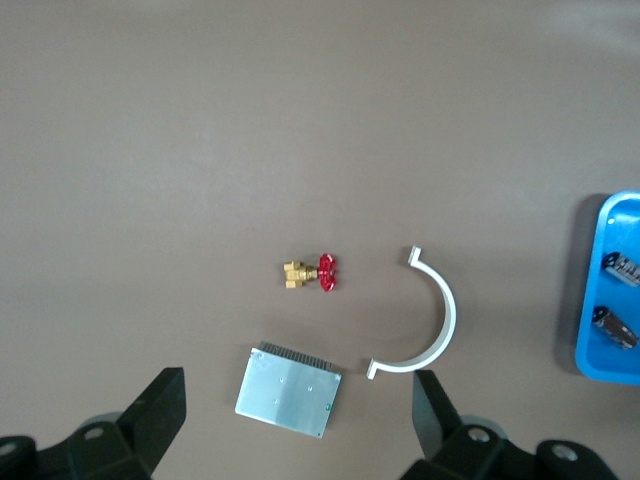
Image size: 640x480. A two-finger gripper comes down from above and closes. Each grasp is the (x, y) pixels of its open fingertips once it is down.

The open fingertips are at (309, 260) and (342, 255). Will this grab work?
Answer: Yes

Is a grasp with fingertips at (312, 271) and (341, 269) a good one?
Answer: Yes

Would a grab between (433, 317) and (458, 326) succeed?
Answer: Yes

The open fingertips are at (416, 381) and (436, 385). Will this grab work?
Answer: No

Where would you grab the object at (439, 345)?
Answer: [[434, 325], [454, 332]]

